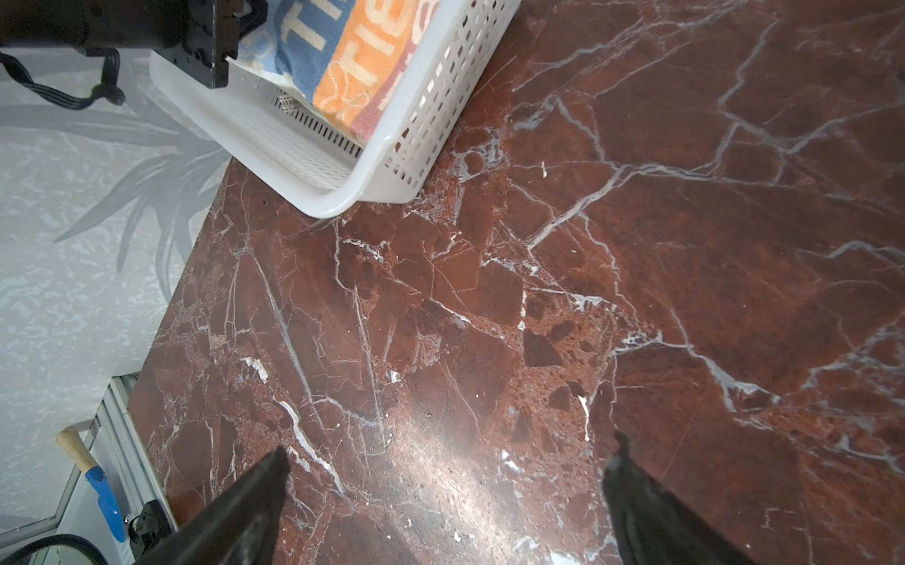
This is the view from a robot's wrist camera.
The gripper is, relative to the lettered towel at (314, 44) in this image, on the right.
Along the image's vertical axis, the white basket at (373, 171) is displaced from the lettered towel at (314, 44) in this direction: down.
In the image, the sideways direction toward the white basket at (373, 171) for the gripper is left.
